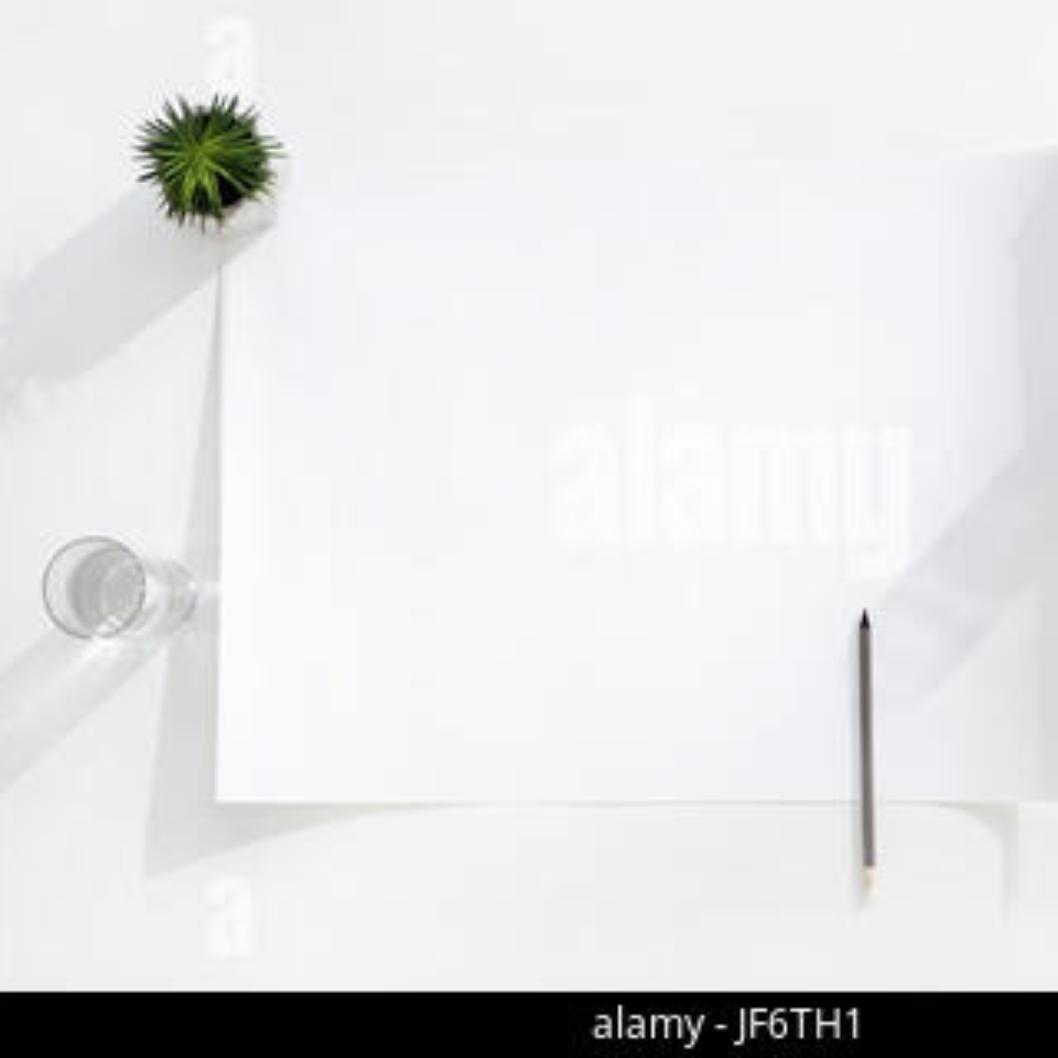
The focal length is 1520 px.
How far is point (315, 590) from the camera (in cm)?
98.0
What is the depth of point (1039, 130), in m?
1.005
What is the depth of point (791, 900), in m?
0.997
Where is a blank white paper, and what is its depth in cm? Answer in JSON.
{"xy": [669, 484], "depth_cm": 97.9}
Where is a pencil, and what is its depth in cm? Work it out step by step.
Pixel: (867, 758)
Edge pixels: (864, 613), (867, 884)
Size in pixels = √((867 − 864)² + (884 − 613)²) = 271 px
Actual size ≈ 17.3 cm
Depth = focal length × actual size / size in pixels = 1520 × 17.3 / 271 = 97.0 cm
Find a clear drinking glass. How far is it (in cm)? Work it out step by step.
Pixel: (114, 590)
Edge pixels: (44, 583), (196, 600)
Size in pixels = √((196 − 44)² + (600 − 583)²) = 153 px
Actual size ≈ 9.7 cm
Depth = focal length × actual size / size in pixels = 1520 × 9.7 / 153 = 96.4 cm
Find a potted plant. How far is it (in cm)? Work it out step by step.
Pixel: (206, 160)
Edge pixels: (140, 137), (272, 186)
Size in pixels = √((272 − 140)² + (186 − 137)²) = 141 px
Actual size ≈ 8.9 cm
Depth = focal length × actual size / size in pixels = 1520 × 8.9 / 141 = 95.9 cm
